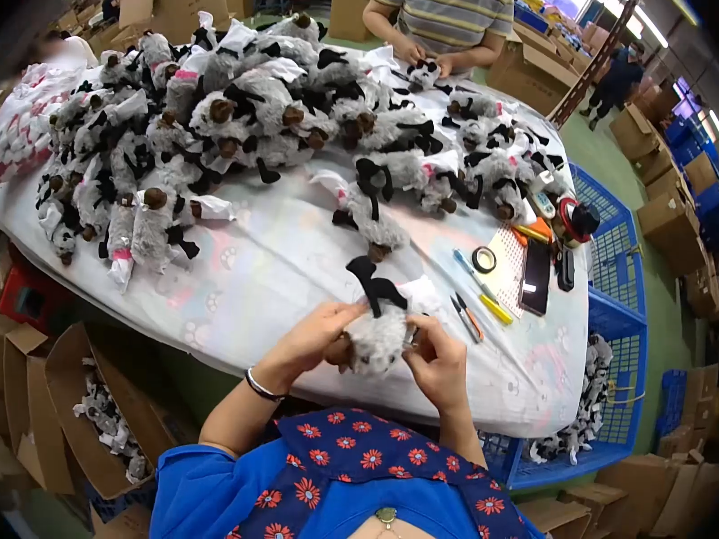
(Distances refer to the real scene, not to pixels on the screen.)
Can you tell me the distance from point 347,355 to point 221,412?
0.205 meters

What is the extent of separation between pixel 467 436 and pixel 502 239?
415mm

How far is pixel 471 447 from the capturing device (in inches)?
12.04

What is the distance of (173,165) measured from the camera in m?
0.394

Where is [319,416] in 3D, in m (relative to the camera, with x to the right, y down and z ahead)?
(-0.046, 0.172, 0.288)

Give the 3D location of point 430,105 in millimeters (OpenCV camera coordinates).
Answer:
(210, -483, 688)

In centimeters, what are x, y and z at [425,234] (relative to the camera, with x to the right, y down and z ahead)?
(13.0, -6.9, 53.0)

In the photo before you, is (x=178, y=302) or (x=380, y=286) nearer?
(x=380, y=286)

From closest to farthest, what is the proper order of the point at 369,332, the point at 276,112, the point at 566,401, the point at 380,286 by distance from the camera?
1. the point at 369,332
2. the point at 380,286
3. the point at 276,112
4. the point at 566,401

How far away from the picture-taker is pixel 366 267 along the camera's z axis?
12.40 inches

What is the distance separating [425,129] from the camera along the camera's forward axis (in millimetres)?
480

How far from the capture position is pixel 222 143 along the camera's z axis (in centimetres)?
40.7

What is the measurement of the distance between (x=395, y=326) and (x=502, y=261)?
35.8 cm

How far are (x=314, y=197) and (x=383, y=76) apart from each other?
14.79 inches

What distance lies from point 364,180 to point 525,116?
0.739 m

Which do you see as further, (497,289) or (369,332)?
(497,289)

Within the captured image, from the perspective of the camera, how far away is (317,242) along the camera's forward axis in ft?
1.583

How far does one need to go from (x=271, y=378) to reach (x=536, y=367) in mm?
505

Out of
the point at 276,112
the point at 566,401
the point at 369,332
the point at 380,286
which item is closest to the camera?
the point at 369,332

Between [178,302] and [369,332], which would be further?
[178,302]

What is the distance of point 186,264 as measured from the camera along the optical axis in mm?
431

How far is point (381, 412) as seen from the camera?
1.331ft

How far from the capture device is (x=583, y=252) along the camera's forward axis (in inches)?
23.12
